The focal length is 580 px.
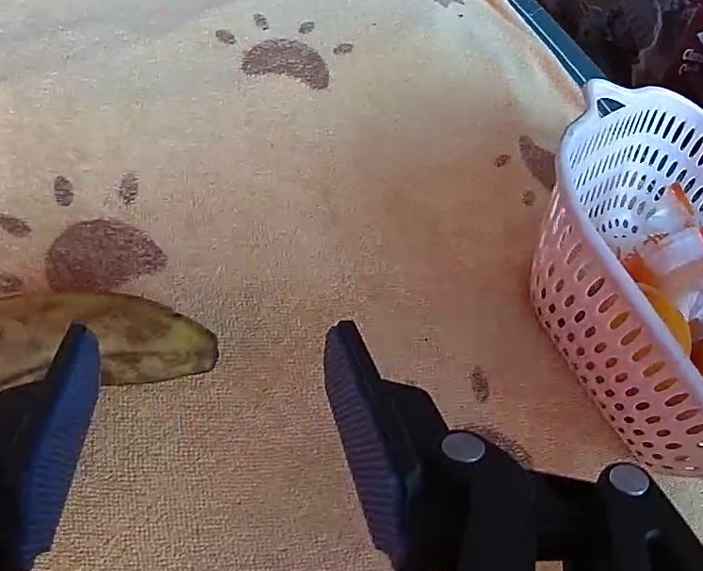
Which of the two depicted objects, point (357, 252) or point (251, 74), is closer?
point (357, 252)

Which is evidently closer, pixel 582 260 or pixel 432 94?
pixel 582 260

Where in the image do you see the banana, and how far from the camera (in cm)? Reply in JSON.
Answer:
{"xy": [27, 353], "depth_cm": 14.8}

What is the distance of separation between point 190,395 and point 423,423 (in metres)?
0.11

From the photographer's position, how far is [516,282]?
251 millimetres

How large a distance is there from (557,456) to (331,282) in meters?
0.11

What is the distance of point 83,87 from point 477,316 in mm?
201

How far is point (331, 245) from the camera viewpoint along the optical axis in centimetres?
23.2

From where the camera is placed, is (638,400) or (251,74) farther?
(251,74)

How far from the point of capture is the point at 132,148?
0.23 metres

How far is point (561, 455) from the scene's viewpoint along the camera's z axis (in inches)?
8.35

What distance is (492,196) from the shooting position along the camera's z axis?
0.904ft

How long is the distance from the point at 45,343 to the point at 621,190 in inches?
10.87

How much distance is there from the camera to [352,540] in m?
0.17

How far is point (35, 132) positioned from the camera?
212 mm

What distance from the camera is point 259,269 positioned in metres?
0.22

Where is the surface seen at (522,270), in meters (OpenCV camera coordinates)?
(0.078, -0.004, 0.256)

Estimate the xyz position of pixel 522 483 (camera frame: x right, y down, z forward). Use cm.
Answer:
(2.6, 3.0, 8.1)
